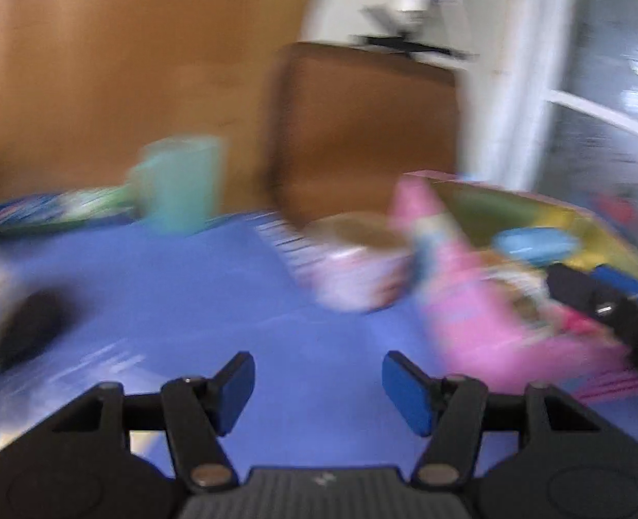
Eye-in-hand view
Query: is there a blue cloth here
Result: yes
Query: Between point (163, 315) and point (293, 287), what's closest to the camera?
Result: Looks like point (163, 315).
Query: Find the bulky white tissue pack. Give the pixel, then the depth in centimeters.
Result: This photo doesn't show any bulky white tissue pack.
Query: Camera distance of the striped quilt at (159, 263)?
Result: I can't see the striped quilt here.
